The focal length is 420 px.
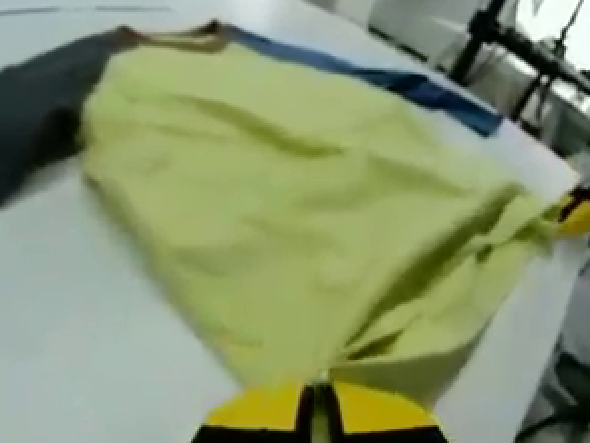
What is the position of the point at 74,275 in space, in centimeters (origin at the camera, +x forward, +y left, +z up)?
(16.8, 9.8, -2.4)

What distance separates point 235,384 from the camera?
0.513ft

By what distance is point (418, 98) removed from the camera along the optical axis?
515 millimetres

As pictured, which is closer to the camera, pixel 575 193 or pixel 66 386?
pixel 66 386

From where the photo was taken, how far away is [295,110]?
0.343 metres

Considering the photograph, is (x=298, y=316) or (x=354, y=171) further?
(x=354, y=171)

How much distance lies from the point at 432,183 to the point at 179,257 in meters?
0.205

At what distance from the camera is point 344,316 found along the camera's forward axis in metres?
0.183

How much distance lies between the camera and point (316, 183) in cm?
26.2

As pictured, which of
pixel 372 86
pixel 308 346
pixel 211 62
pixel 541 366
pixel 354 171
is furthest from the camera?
pixel 372 86

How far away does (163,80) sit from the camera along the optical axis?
1.038ft

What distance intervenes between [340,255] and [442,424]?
0.099 metres

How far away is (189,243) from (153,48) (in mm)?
261

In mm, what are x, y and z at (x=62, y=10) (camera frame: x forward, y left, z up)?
(390, 272, 240)

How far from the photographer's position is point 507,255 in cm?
28.5

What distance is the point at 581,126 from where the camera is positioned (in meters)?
1.614

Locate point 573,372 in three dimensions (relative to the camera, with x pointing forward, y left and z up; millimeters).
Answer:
(702, -577, -322)

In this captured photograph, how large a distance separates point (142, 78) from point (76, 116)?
0.083 metres

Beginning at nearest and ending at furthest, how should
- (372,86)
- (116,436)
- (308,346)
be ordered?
1. (116,436)
2. (308,346)
3. (372,86)

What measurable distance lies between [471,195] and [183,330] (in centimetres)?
25.0

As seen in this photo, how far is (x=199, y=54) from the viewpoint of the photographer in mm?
388

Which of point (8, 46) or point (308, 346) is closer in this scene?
point (308, 346)

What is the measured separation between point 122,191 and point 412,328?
0.530ft
